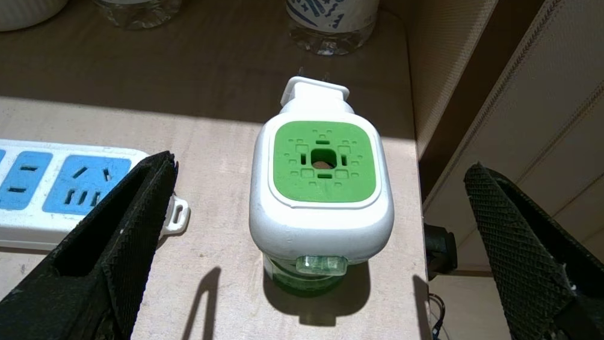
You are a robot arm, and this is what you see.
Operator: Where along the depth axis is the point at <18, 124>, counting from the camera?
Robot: 254 millimetres
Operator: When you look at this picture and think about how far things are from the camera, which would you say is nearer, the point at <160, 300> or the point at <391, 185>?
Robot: The point at <160, 300>
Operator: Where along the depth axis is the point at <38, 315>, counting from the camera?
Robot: 61 millimetres
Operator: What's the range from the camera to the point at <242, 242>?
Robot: 215 millimetres
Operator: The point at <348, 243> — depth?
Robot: 131 millimetres
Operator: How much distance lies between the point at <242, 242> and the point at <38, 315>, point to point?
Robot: 156 millimetres
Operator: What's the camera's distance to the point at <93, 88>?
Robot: 277 millimetres
